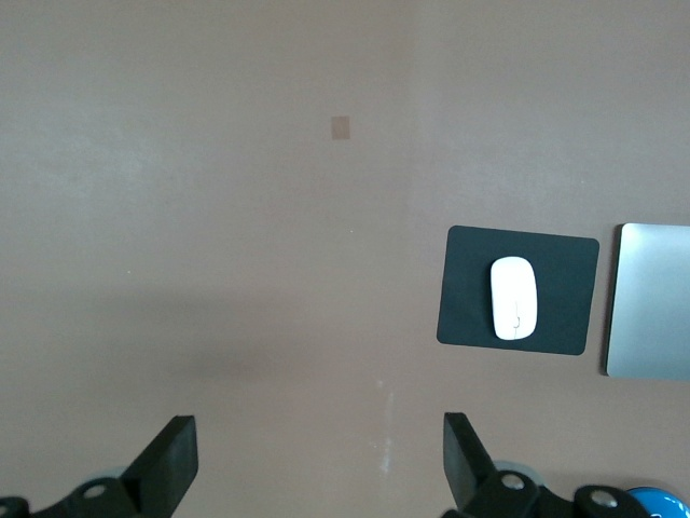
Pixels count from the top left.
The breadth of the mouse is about 6cm.
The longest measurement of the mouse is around 11cm.
